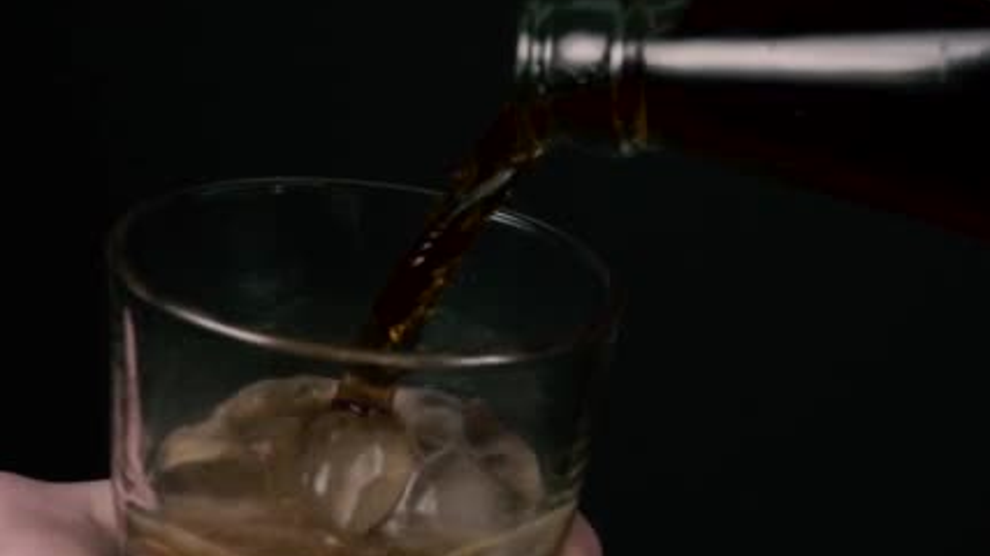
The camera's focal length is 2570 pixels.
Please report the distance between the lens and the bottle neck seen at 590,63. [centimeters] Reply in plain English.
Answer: The range from the camera to the bottle neck seen at 590,63 is 44.2 cm.
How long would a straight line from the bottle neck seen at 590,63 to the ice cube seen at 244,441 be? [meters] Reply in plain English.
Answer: The distance separating the bottle neck seen at 590,63 and the ice cube seen at 244,441 is roughly 0.088 m.
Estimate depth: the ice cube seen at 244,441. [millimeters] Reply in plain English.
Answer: The distance from the camera to the ice cube seen at 244,441 is 419 mm.
